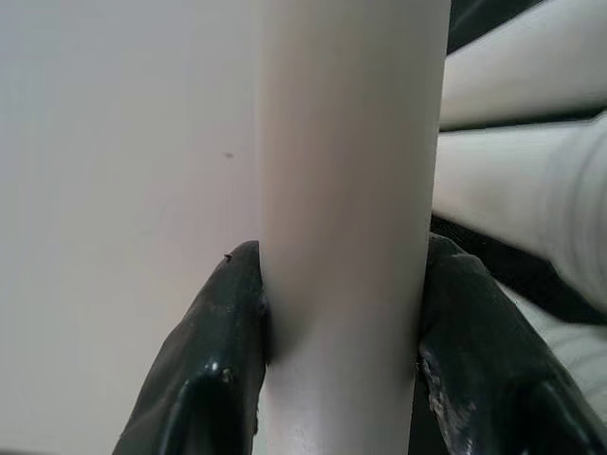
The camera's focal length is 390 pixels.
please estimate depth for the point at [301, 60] 6.2 cm
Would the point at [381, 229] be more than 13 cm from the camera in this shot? no
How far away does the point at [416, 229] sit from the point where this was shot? 6.9 cm
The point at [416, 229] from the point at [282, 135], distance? 2.9 cm
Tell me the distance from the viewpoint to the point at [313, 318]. 7.1 cm
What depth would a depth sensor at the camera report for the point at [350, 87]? 6.1 cm
